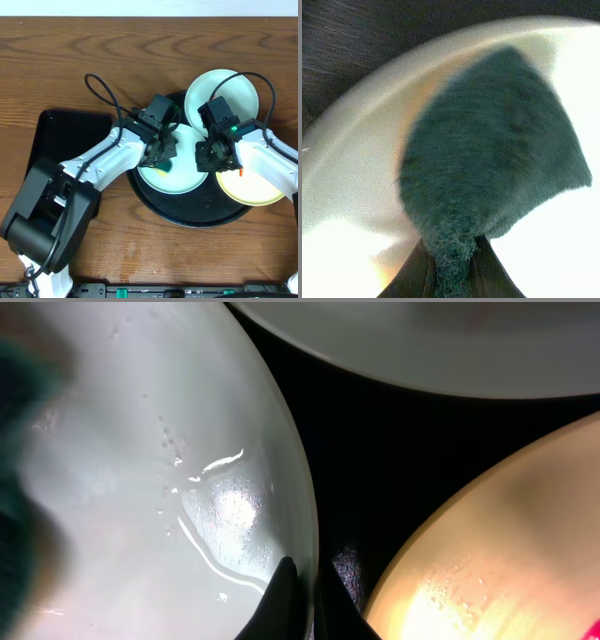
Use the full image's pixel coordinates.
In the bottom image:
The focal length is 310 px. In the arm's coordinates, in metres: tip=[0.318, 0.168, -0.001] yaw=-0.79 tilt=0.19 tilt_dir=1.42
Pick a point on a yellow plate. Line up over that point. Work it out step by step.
Yellow plate: at (487, 555)
Going straight down, the gripper lands at: (296, 581)
Error right in the image ≈ 0.058 m
Error up in the image ≈ 0.009 m
Image right, in the arm's axes = (cos(yaw), sin(yaw)) = (cos(-0.79), sin(-0.79)) = (0.704, -0.710)
Image up, in the arm's axes = (-sin(yaw), cos(yaw)) = (0.710, 0.704)
Move = error right × image right + error up × image up = 0.058 × (0.704, -0.710) + 0.009 × (0.710, 0.704) = (0.047, -0.035) m
Target = tip + move = (0.318, 0.168) + (0.047, -0.035) = (0.365, 0.133) m
Distance to move = √(0.047² + (-0.035)²) = 0.059 m
Lined up before the move (within 0.02 m)? 0.059 ≥ 0.02, so no
